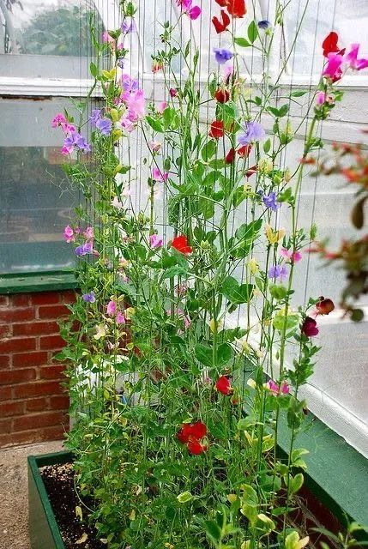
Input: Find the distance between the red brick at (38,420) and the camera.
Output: 394 centimetres
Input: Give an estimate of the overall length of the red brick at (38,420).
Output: 20 centimetres
